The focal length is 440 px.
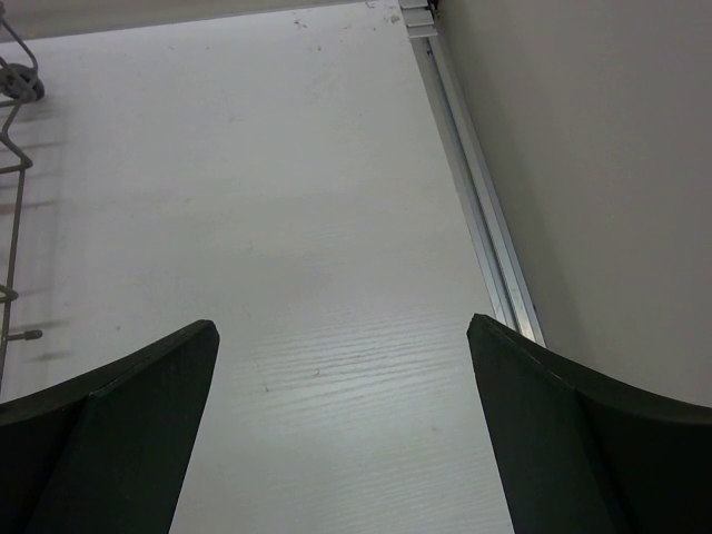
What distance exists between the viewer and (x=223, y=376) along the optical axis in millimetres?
312

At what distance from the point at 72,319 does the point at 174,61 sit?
264mm

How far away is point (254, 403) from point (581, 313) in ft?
0.813

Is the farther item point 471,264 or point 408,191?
point 408,191

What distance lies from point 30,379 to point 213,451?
0.467ft

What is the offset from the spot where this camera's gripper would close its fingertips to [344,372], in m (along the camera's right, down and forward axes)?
(-0.005, 0.054, 0.166)

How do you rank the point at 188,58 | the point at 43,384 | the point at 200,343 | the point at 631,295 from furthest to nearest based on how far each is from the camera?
1. the point at 188,58
2. the point at 43,384
3. the point at 631,295
4. the point at 200,343

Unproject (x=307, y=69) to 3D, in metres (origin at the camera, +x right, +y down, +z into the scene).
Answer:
(-0.049, -0.195, 0.426)

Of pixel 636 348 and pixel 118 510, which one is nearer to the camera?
pixel 118 510

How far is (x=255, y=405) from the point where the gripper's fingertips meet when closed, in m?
0.185

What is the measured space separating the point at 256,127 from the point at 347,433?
0.274 meters

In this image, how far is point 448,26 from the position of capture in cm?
46.4

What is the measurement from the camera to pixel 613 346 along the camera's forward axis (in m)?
0.301

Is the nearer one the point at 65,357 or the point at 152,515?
the point at 152,515

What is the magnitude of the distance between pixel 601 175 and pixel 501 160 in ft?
0.388

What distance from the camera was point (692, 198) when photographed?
22.6 cm

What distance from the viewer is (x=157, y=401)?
0.104m

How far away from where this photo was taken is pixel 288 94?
0.414 meters

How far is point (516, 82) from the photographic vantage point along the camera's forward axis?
0.363 metres

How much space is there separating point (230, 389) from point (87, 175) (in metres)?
0.229

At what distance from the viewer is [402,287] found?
1.121 ft

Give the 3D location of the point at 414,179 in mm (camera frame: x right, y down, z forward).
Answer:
(49, -78, 380)

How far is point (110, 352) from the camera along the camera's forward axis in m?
0.317

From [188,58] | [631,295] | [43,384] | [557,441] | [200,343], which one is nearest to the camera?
[557,441]

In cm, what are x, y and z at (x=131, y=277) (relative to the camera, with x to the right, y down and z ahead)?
(-17.6, 0.6, 33.9)

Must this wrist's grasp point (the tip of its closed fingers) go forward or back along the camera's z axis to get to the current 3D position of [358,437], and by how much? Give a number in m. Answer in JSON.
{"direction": "forward", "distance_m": 0.149}

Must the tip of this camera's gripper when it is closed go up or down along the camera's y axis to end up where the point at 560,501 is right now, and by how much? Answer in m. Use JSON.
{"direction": "down", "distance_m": 0.025}
